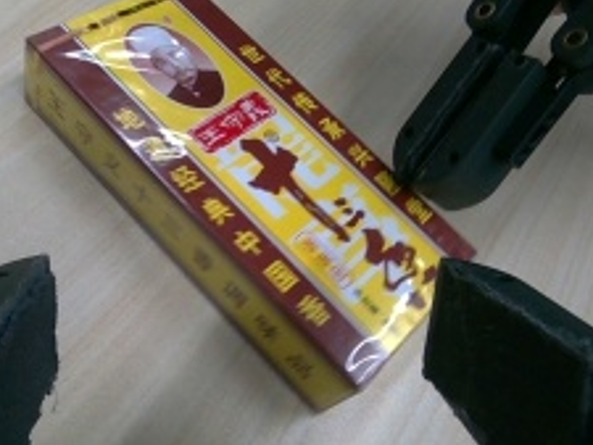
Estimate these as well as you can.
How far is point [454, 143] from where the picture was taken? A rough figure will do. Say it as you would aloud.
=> Fifteen centimetres
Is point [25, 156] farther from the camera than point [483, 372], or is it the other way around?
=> Point [25, 156]
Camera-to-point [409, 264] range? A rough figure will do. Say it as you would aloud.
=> Fifteen centimetres
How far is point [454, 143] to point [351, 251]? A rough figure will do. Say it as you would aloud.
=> Four centimetres
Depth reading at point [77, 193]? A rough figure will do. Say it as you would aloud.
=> Fifteen centimetres
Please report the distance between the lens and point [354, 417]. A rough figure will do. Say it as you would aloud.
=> Fifteen centimetres
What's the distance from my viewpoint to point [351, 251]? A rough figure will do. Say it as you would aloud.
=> Fifteen centimetres
